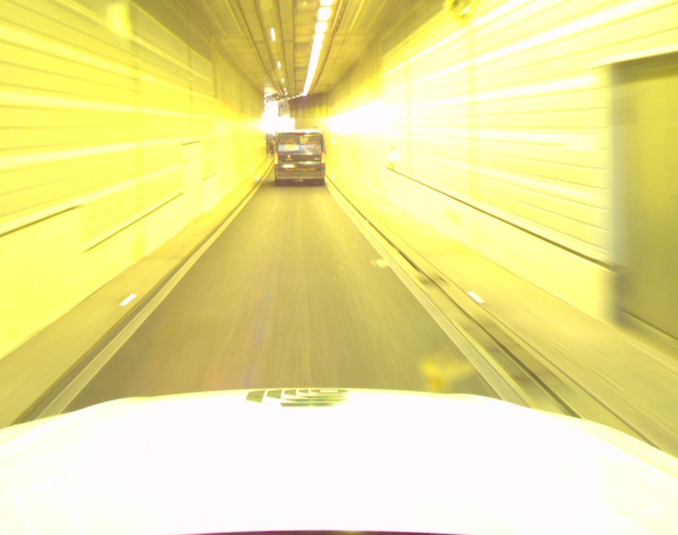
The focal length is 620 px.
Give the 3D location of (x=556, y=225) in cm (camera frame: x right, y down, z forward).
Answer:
(214, -45, 647)

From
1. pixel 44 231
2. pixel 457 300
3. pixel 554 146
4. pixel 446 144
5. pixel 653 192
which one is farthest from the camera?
pixel 446 144

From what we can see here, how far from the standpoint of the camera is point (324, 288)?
7338 millimetres

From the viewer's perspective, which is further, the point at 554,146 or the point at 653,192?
the point at 554,146

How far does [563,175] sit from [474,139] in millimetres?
2917

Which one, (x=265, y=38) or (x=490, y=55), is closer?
(x=490, y=55)

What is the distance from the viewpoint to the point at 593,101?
5416mm

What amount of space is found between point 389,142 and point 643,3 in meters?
12.4

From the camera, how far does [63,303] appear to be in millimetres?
5953

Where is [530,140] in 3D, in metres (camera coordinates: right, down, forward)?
(2.07, -1.39, 6.90)

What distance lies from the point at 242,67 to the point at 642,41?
21796mm

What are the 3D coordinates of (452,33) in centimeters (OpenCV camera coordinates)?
(178, -370, 964)

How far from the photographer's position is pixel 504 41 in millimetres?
7369

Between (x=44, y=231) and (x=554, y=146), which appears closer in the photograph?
(x=44, y=231)

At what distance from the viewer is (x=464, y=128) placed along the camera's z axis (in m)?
9.44

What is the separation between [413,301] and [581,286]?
1586 mm

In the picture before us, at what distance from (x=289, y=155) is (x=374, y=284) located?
55.1ft

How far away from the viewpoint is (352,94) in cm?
2657

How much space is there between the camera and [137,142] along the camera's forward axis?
8.55 m

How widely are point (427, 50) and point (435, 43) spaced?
653 millimetres

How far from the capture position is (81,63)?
6.25 m

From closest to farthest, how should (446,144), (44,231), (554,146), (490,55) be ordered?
1. (44,231)
2. (554,146)
3. (490,55)
4. (446,144)

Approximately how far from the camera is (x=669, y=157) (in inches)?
185
